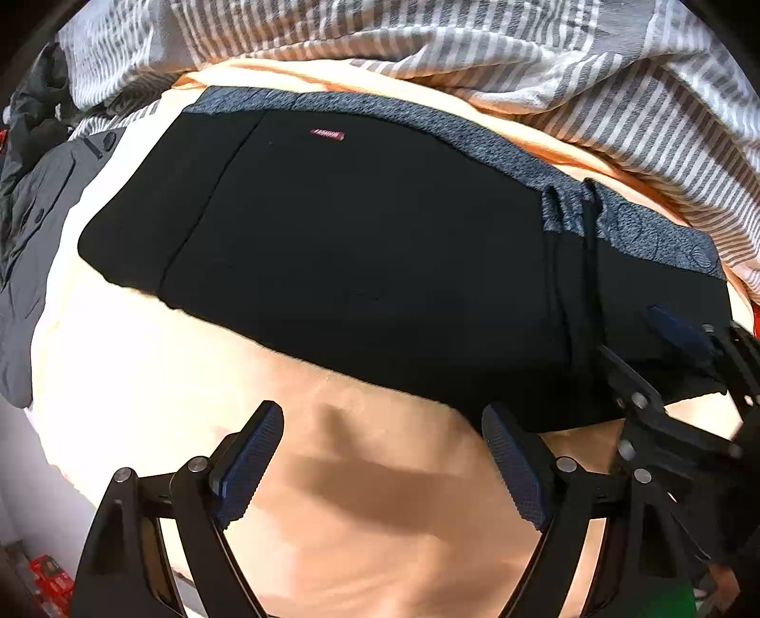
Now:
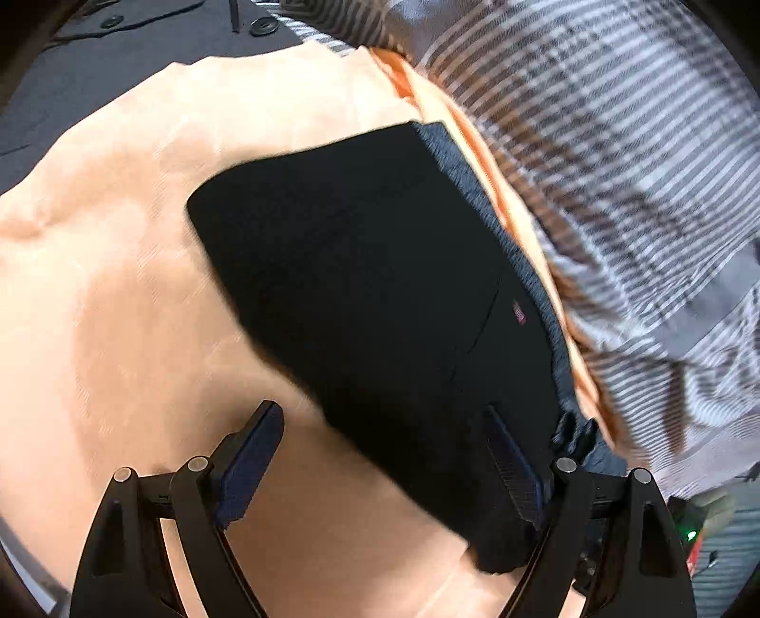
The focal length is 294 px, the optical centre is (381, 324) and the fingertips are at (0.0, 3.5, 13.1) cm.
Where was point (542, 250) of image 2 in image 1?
[380, 73]
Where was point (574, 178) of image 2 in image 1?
[329, 8]
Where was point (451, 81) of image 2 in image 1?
[219, 52]
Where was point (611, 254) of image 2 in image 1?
[432, 15]
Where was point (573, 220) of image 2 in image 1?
[371, 29]
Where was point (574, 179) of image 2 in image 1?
[331, 9]
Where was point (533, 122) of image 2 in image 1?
[270, 16]
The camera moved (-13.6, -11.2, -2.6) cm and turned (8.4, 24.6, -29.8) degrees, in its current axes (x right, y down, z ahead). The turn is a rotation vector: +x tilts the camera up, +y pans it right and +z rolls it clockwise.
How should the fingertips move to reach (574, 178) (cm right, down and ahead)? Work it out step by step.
Same point in image 1: (329, 8)
Lens distortion: noticeable, but triangulation still works here
Without the rotation = (329, 8) rotated by (-8.4, -24.6, 29.8) degrees = (358, 60)
Disparity in x = 358 − 574 = -216 px
Pixels from centre = 358 − 381 = -23 px
Depth = (focal length × move right − pixels from centre × move ahead) ÷ disparity = (294 × (-13.6) − (-23) × (-2.6)) ÷ (-216) = (-3998.4 − 59.8) ÷ (-216) = -4058.2 ÷ (-216) = 18.8 cm
Right of the camera ≈ 16.5 cm
Down from the camera ≈ -12.5 cm
Offset = (right, down, depth) − fingertips = (16.5, -12.5, 18.8) − (0.0, 3.5, 13.1) = (16.5, -16.0, 5.7) cm
Between the fingers? no
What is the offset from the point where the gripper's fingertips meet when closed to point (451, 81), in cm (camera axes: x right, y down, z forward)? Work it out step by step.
Same point in image 1: (219, 52)
Lens distortion: too large to triangulate
Depth ≈ 18.4 cm
Right of the camera ≈ 6.1 cm
Down from the camera ≈ -21.0 cm
Offset = (right, down, depth) − fingertips = (6.1, -21.0, 18.4) − (0.0, 3.5, 13.1) = (6.1, -24.5, 5.3) cm
Between the fingers? no
